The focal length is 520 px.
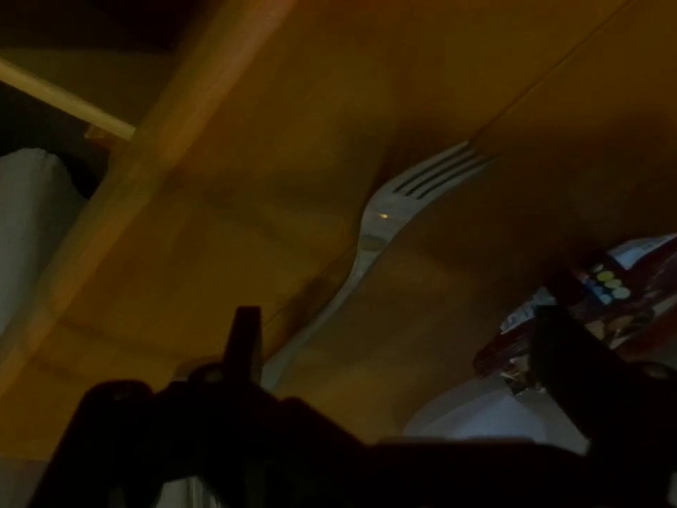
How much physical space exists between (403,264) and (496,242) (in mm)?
42

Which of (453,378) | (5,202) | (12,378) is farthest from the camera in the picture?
(5,202)

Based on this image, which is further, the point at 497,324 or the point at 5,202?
the point at 5,202

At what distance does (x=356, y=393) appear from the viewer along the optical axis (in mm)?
307

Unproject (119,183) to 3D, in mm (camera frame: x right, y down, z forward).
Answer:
(-77, -25, 178)

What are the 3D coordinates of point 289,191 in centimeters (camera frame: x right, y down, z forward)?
(-1.8, -2.2, 18.3)

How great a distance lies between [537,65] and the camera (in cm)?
17.0

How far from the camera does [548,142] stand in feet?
0.643

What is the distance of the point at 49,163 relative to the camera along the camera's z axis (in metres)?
1.011

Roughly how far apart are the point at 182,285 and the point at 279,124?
8.2 centimetres

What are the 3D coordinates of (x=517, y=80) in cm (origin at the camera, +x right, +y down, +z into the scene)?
(5.7, -5.6, 17.2)

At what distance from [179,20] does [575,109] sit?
0.302 meters

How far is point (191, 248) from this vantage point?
192 millimetres

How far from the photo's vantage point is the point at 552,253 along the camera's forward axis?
0.248 meters

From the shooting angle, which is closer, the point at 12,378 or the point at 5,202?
the point at 12,378

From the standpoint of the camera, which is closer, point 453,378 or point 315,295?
point 315,295

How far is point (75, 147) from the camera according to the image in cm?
106.6

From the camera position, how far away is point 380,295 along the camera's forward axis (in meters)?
0.241

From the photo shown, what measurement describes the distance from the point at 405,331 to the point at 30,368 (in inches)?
7.07

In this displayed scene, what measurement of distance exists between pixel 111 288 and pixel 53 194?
924 mm

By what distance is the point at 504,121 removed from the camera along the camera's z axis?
183mm

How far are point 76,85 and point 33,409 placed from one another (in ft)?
0.578

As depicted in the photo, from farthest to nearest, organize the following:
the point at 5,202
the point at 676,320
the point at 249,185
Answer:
the point at 5,202
the point at 676,320
the point at 249,185
